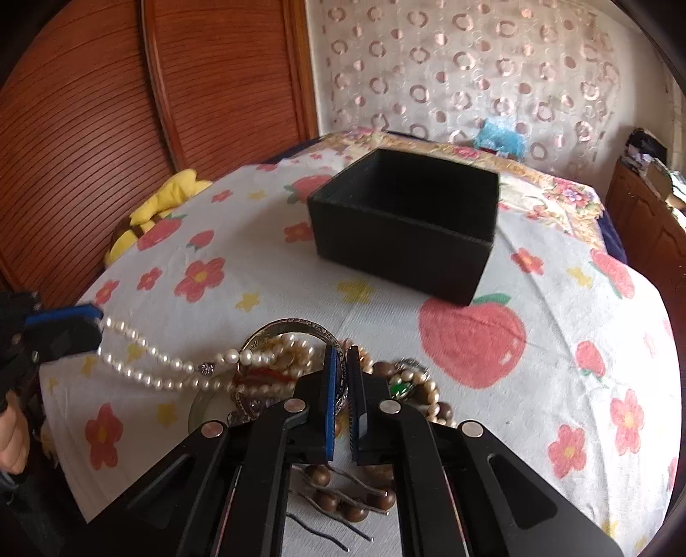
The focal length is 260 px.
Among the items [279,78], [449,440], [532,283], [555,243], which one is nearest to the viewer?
[449,440]

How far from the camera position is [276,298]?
19.3 centimetres

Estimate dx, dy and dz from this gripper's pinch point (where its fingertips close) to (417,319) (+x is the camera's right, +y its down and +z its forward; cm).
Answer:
(4.9, -1.6, 4.1)

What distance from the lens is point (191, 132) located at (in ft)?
2.23

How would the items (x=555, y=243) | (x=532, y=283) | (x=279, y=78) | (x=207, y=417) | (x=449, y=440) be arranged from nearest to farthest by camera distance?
(x=449, y=440) → (x=207, y=417) → (x=532, y=283) → (x=555, y=243) → (x=279, y=78)

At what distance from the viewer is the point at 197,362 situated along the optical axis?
0.16 meters

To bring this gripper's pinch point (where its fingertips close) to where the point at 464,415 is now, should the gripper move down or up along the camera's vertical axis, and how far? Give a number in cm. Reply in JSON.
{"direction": "down", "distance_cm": 3.4}

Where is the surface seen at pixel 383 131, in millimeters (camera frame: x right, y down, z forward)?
(230, -875, 1270)

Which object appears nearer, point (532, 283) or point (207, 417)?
point (207, 417)

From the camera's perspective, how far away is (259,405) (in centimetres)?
12.6

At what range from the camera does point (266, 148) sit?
3.386 ft

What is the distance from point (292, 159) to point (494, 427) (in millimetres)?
1052

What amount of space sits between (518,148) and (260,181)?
185.5 centimetres

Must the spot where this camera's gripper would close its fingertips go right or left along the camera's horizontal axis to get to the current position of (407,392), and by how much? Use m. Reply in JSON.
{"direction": "right", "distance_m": 0.032}

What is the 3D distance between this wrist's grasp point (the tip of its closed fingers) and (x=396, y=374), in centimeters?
2.9

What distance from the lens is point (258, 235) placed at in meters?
0.25

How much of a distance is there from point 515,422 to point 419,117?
2102 mm

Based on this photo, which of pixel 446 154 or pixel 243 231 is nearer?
pixel 243 231

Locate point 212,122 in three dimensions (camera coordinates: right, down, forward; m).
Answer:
(-0.471, -0.606, 0.739)

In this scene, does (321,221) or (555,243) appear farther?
(555,243)

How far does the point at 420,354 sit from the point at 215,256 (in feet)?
0.67

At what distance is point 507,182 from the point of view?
2.894 feet

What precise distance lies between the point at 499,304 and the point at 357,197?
0.15 metres

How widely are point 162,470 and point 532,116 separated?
217.0 centimetres

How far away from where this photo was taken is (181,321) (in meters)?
0.19

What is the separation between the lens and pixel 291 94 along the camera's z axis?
1008mm

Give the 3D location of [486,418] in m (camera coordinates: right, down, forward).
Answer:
(0.081, 0.073, 0.119)
